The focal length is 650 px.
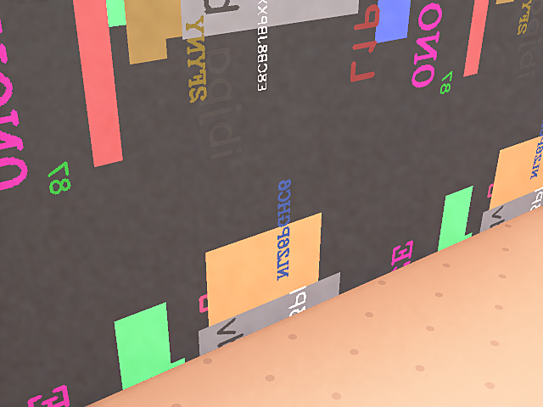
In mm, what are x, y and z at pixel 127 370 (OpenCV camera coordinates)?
(-39, 45, 178)

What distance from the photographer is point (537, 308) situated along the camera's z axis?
216mm

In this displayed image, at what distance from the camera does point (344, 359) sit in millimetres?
193

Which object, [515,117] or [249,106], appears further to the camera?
[515,117]

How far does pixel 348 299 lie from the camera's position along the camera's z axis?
220 mm

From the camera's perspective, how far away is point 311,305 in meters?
0.214

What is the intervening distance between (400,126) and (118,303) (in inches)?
4.01

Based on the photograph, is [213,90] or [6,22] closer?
[6,22]

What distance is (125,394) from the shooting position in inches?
7.08

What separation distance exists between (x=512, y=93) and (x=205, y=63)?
0.130 metres

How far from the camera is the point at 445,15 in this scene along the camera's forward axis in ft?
0.650

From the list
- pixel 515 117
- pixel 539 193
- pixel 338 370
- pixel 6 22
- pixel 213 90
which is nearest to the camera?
pixel 6 22

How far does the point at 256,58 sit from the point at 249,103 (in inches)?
0.45

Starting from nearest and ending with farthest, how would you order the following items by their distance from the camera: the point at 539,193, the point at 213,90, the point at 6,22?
the point at 6,22
the point at 213,90
the point at 539,193

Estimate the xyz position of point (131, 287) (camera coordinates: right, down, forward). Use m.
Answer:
(-0.036, 0.022, 0.168)

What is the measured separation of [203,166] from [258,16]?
0.130ft

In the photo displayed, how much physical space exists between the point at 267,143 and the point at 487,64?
3.57 inches

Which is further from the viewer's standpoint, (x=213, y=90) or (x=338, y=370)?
(x=338, y=370)

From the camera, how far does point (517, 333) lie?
20.5cm

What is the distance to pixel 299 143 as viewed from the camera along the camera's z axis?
18.3cm

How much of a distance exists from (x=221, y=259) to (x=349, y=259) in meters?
0.052

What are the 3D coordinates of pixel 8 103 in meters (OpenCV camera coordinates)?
(-0.053, -0.020, 0.132)

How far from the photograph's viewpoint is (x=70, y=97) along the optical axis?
139 millimetres
